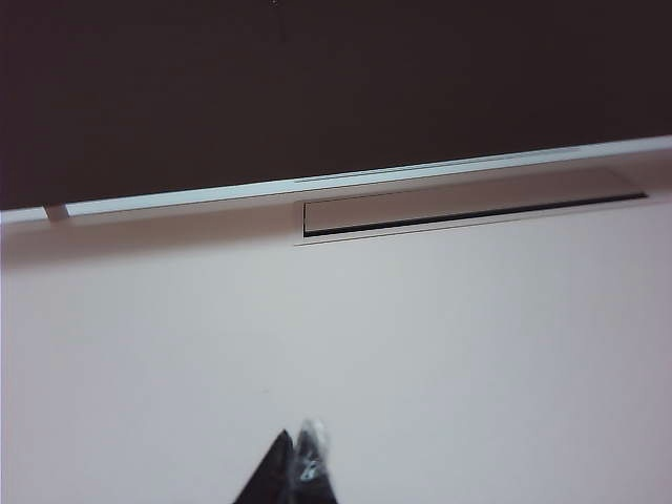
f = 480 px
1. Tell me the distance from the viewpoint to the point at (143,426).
30 cm
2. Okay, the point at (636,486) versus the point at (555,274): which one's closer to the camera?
The point at (636,486)
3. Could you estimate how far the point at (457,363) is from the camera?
32 cm
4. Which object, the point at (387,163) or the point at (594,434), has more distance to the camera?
The point at (387,163)
